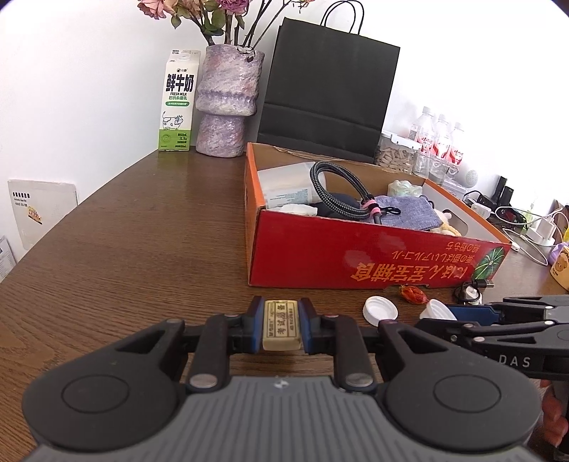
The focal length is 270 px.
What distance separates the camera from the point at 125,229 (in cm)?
25.4

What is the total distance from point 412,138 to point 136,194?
63.5 centimetres

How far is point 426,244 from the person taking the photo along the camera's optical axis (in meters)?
0.216

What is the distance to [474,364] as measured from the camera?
0.055 m

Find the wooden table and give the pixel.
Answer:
[142, 249]

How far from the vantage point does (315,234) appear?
194 millimetres

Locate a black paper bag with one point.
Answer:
(327, 92)

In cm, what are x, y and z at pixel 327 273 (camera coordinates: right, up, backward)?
(3.8, -3.0, -21.9)

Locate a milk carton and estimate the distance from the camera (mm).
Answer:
(178, 103), 486 mm

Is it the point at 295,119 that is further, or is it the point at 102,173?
the point at 102,173

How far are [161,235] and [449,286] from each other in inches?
12.93

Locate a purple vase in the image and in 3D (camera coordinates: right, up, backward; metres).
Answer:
(228,103), at (-0.107, 0.266, -0.471)

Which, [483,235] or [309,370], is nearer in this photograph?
[309,370]

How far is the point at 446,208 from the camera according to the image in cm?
38.5

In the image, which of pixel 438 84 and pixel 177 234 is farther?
pixel 438 84

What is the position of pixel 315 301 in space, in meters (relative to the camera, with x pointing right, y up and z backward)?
(0.028, -0.053, -0.218)

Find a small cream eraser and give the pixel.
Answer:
[282,325]

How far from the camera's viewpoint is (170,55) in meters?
0.440

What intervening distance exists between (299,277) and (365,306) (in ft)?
0.201

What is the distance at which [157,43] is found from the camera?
479mm

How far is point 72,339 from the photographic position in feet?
0.429

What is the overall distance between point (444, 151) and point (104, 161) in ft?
3.161
